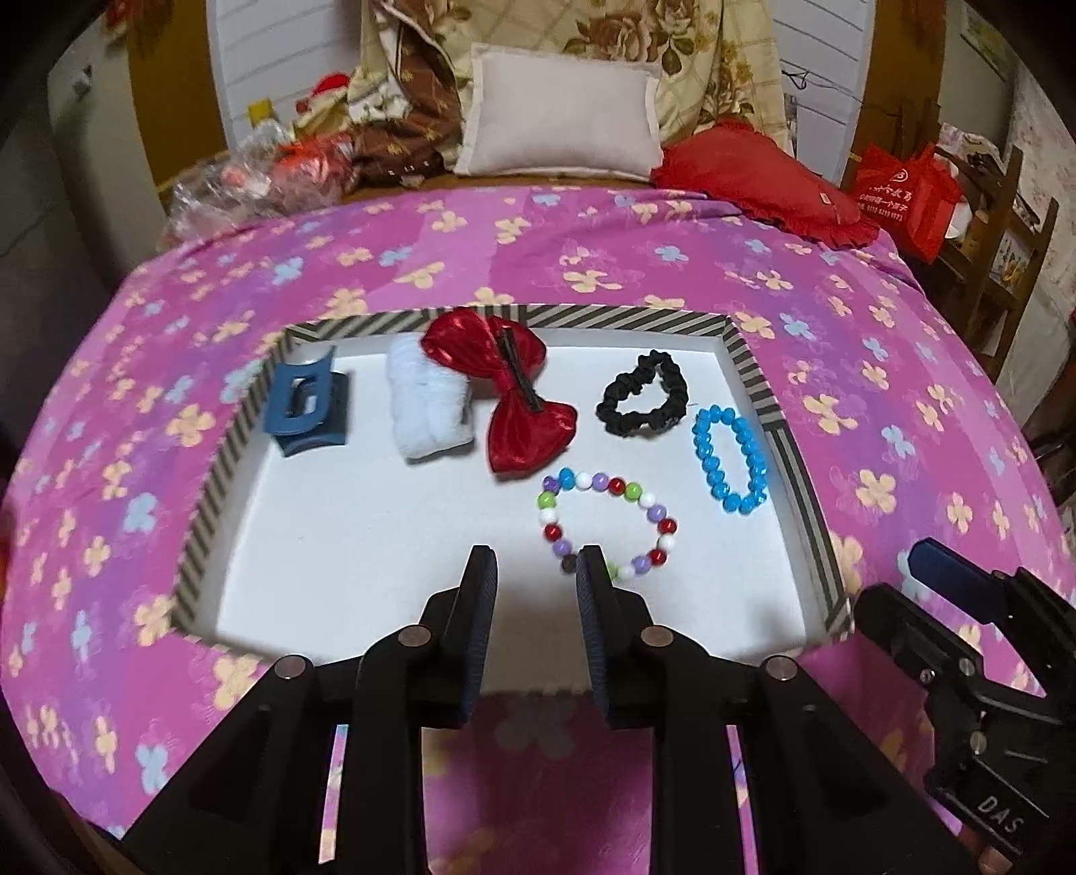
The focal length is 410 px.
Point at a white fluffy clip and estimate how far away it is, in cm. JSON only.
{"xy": [431, 417], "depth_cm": 21.1}
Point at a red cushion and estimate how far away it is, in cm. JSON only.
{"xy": [730, 162], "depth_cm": 52.6}
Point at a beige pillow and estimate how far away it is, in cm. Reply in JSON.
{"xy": [543, 110], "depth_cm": 60.1}
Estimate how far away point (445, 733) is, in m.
0.149
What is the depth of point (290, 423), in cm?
21.7
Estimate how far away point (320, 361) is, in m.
0.246
